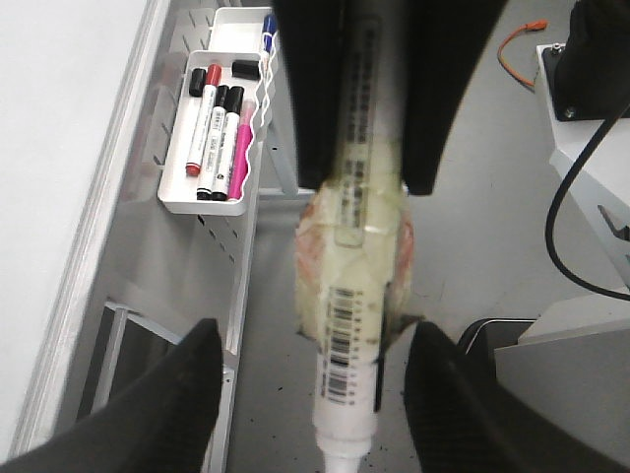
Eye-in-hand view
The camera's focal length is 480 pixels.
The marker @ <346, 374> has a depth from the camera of 99 mm.
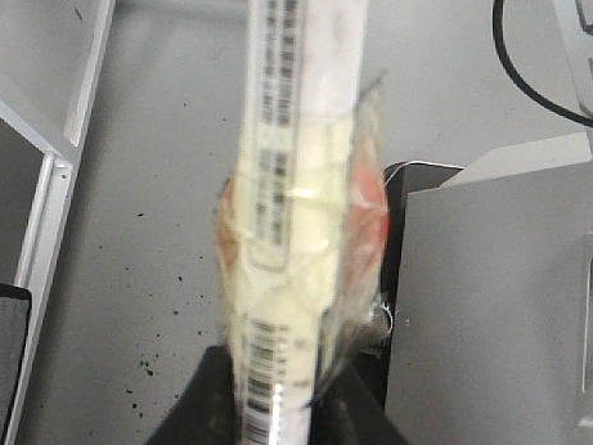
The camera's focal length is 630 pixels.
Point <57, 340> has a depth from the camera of 994 mm.
